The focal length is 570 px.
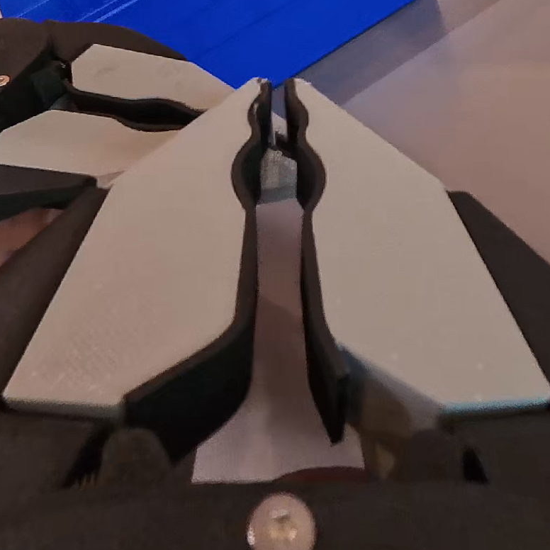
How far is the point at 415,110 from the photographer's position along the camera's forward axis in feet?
0.991

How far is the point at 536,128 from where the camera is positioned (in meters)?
0.263

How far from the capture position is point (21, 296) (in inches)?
3.12

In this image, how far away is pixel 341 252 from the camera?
0.085 m

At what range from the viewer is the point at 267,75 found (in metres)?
0.356

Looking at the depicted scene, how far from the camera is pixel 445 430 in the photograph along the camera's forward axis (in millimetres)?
68

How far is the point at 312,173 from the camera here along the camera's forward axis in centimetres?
10.4
